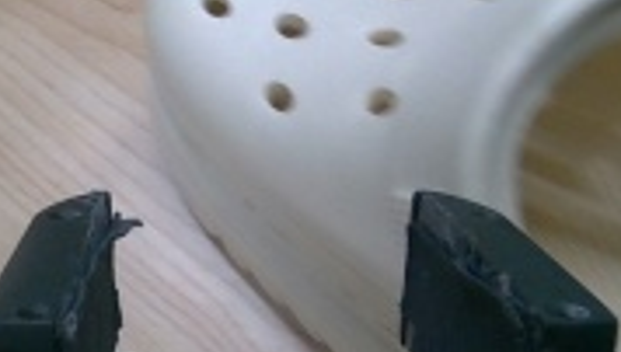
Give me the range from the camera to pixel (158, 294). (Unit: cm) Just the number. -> 21.7
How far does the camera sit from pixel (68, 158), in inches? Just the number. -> 9.8
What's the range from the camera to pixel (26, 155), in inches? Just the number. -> 9.9
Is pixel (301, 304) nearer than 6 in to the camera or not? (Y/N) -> N
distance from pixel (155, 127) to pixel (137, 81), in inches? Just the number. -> 0.9
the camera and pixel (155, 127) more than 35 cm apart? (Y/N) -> N
